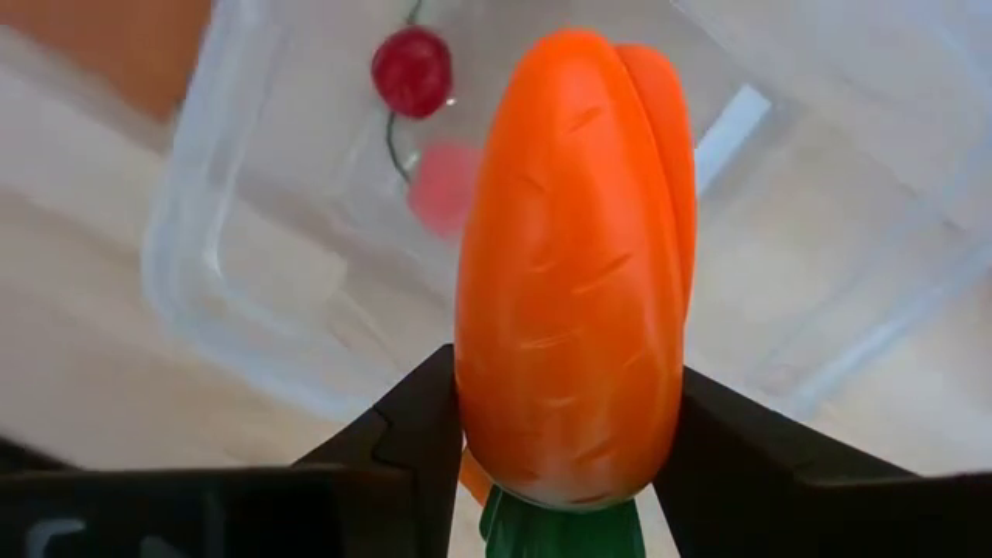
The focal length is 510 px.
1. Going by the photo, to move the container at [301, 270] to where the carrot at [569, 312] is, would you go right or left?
right
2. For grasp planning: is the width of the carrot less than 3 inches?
yes
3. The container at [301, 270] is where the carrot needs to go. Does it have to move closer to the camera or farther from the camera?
farther
